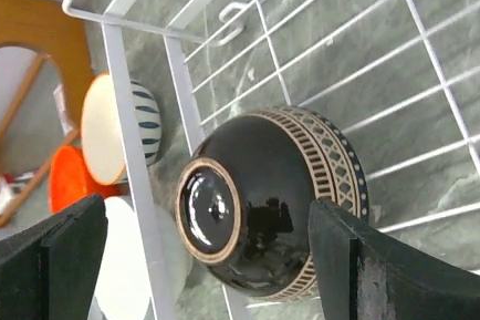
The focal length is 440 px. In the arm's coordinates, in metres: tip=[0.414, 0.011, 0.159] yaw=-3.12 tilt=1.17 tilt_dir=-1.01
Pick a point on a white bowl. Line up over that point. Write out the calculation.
White bowl: at (123, 292)
Spot straight below the gripper: (419, 187)
Error right in the picture ≈ -0.244 m
Error up in the picture ≈ -0.105 m
Picture right, in the arm's axes = (cos(yaw), sin(yaw)) = (cos(-3.12), sin(-3.12)) = (-1.000, -0.022)
Picture up, in the arm's axes = (-sin(yaw), cos(yaw)) = (0.022, -1.000)
Move = error right * picture right + error up * picture up = -0.244 * (-1.000, -0.022) + (-0.105) * (0.022, -1.000) = (0.242, 0.110) m
Goal = tip + move = (0.414, 0.011) + (0.242, 0.110) = (0.656, 0.121) m
Length of the move = sqrt(0.242^2 + 0.110^2) = 0.266 m
Lined up already (within 0.02 m)? 0.266 >= 0.02, so no
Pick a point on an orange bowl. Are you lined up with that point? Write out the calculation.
Orange bowl: at (72, 183)
Spot straight below the gripper: (419, 187)
Error right in the picture ≈ -0.419 m
Error up in the picture ≈ -0.014 m
Picture right, in the arm's axes = (cos(yaw), sin(yaw)) = (cos(-3.12), sin(-3.12)) = (-1.000, -0.022)
Picture up, in the arm's axes = (-sin(yaw), cos(yaw)) = (0.022, -1.000)
Move = error right * picture right + error up * picture up = -0.419 * (-1.000, -0.022) + (-0.014) * (0.022, -1.000) = (0.419, 0.023) m
Goal = tip + move = (0.414, 0.011) + (0.419, 0.023) = (0.833, 0.034) m
Length of the move = sqrt(0.419^2 + 0.023^2) = 0.420 m
Lined up (within 0.02 m)? 0.420 >= 0.02, so no
